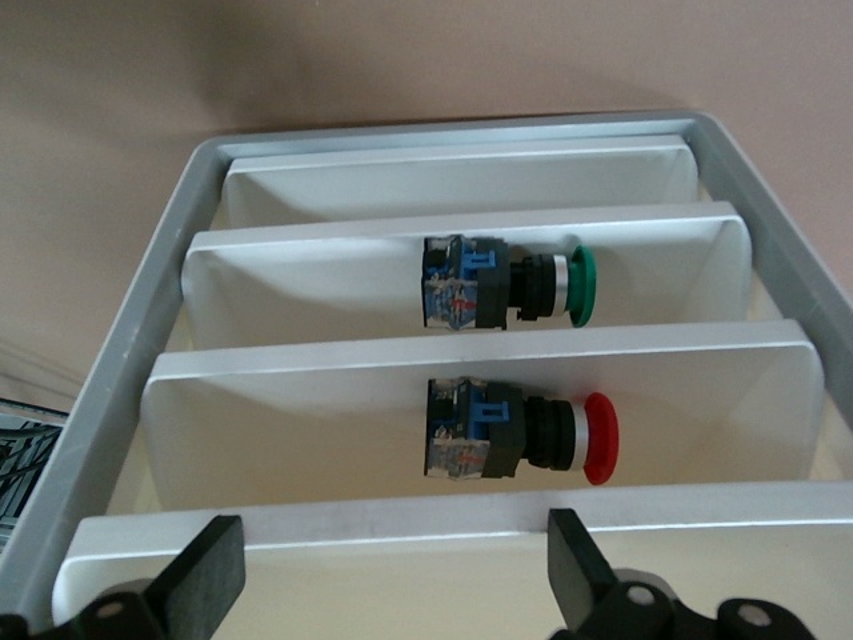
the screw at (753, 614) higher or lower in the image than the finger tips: Lower.
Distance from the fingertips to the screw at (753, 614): 3.9 inches.
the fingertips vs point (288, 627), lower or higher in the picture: Higher.
